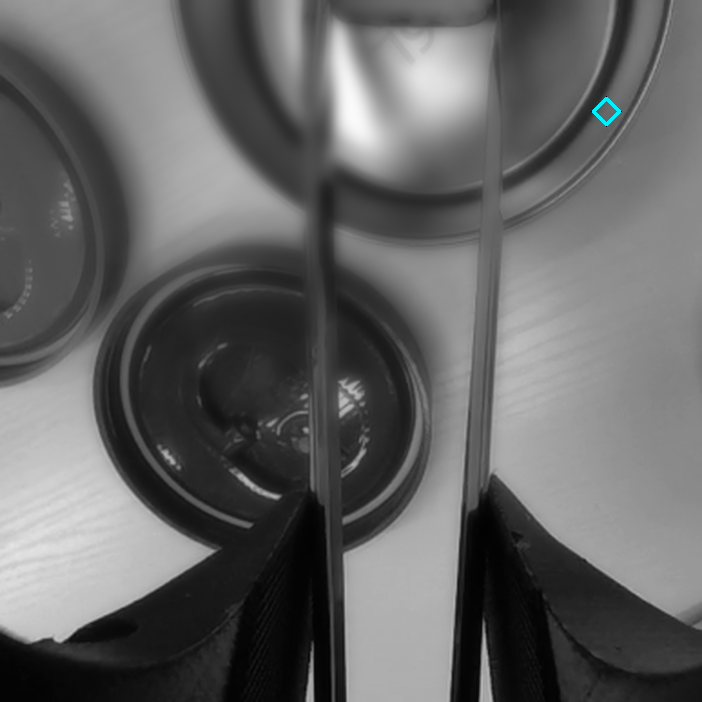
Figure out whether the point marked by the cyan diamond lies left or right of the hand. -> right
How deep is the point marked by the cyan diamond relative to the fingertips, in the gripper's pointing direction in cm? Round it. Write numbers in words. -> eight centimetres
